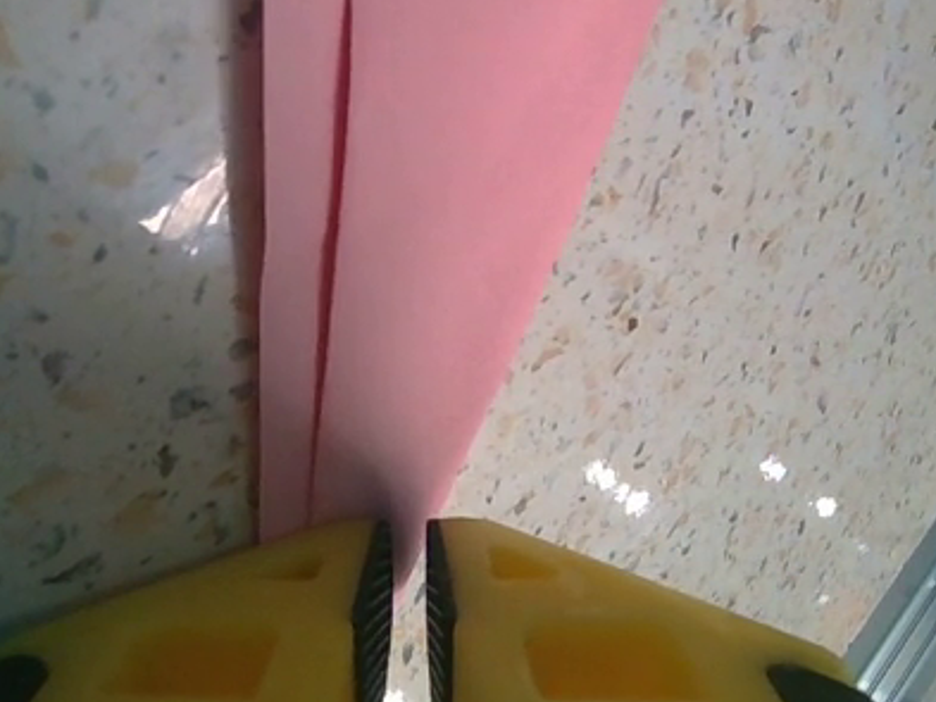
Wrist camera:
Along the hand's own axes, what displacement gets it to the paper plane seen at (487, 10)? Round it. -> right: 0.01 m; up: 0.05 m; forward: 0.01 m
